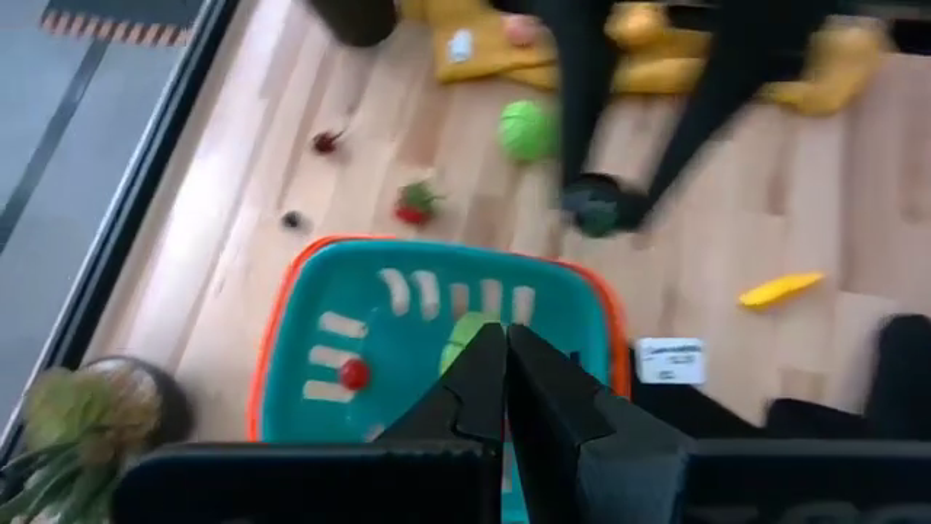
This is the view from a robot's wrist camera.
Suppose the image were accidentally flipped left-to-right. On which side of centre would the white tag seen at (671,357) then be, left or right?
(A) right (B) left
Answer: (B)
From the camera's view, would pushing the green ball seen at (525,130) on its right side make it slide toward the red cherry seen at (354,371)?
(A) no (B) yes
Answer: (B)
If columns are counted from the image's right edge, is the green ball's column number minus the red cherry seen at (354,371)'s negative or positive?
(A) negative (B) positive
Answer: (A)
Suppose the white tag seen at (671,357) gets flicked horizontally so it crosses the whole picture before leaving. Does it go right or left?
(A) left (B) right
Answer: (A)
